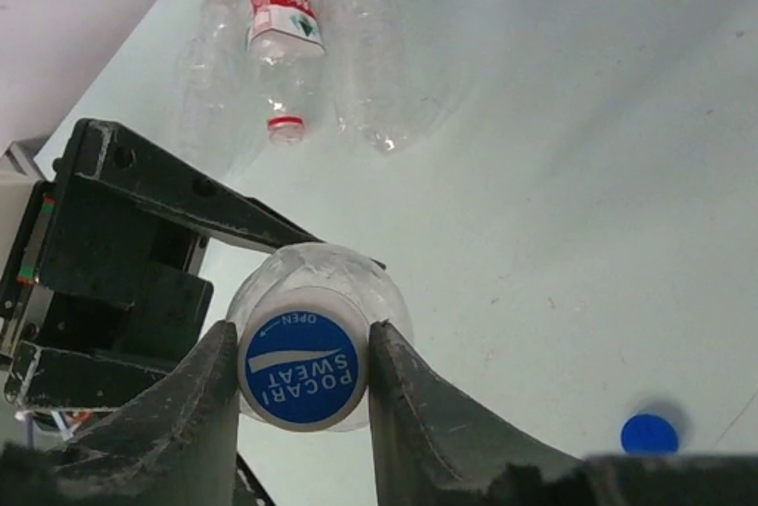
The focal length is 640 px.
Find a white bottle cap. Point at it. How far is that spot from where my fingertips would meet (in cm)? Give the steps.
Where the fingertips would meet: at (304, 332), depth ≈ 14.9 cm
White bottle cap: at (304, 337), depth ≈ 12.9 cm
Ahead = object depth - fingertip depth = 12.9 - 14.9 = -2.0 cm
Right of the fingertips ≈ 0.0 cm
Down from the fingertips ≈ -0.1 cm
Straight-line distance = √(ahead² + right² + down²) = √((-2.0)² + 0.0² + (-0.1)²) = 2.0 cm
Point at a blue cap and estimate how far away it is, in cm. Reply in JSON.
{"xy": [648, 435], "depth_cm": 36.3}
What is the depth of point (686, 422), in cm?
36.3
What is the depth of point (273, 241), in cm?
24.5
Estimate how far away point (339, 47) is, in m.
0.55
